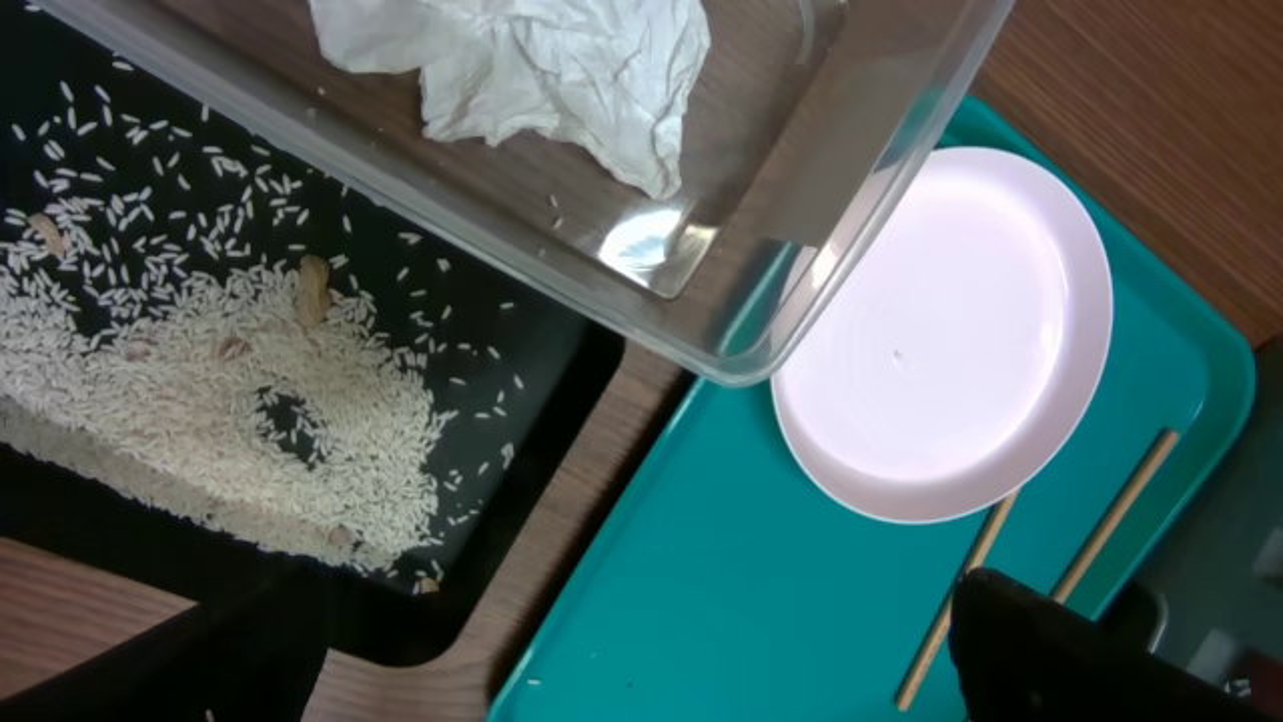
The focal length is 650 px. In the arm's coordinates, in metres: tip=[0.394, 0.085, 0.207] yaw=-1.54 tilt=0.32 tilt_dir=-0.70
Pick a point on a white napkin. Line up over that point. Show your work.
White napkin: pixel (572, 69)
Where the gripper would land: (540, 338)
Error right in the image ~ 0.013 m
Error up in the image ~ 0.113 m
Image right, in the arm's axes = (cos(yaw), sin(yaw)) = (cos(-1.54), sin(-1.54)) = (0.031, -1.000)
Image up, in the arm's axes = (-sin(yaw), cos(yaw)) = (1.000, 0.031)
Move = error right * image right + error up * image up = 0.013 * (0.031, -1.000) + 0.113 * (1.000, 0.031) = (0.113, -0.009) m
New position = tip + move = (0.394, 0.085) + (0.113, -0.009) = (0.507, 0.076) m
Length of the move = sqrt(0.113**2 + (-0.009)**2) = 0.113 m
Lined up to begin with (within 0.02 m)? 0.113 >= 0.02, so no
